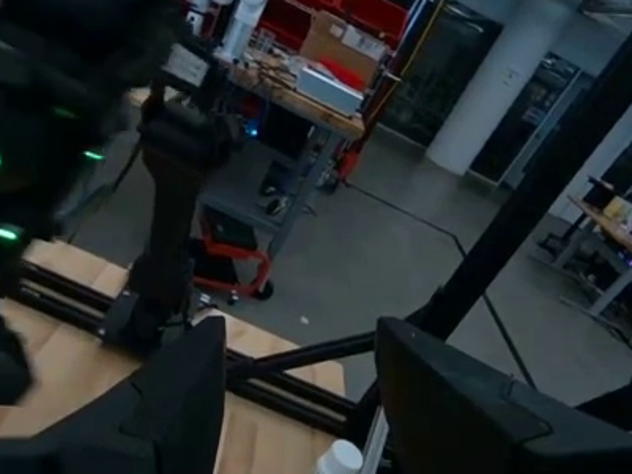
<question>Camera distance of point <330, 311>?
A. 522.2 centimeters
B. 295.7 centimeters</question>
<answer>B.</answer>
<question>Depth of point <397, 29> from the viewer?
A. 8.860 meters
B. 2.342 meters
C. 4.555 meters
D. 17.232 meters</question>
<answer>C.</answer>
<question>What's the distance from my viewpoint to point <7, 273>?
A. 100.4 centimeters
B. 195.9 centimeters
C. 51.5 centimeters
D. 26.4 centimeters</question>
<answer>D.</answer>
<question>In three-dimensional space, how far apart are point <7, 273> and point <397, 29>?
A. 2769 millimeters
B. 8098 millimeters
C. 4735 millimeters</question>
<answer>C.</answer>
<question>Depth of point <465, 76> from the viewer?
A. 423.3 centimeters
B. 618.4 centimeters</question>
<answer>B.</answer>
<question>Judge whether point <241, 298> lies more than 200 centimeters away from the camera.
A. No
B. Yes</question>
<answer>B.</answer>
